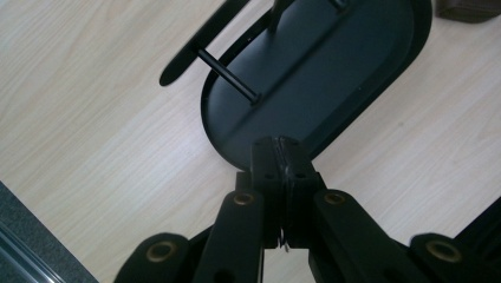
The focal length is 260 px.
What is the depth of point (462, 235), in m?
0.319
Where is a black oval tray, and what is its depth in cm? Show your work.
Pixel: (330, 76)
Edges: (266, 17), (359, 112)
Size in the image = √((359 − 266)² + (112 − 17)²) = 133 px
True size ≈ 15.7 cm
Distance from the camera = focal length × true size ÷ size in the image = 260 × 15.7 ÷ 133 = 30.7 cm
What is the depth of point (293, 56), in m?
0.306
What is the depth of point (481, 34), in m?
0.310
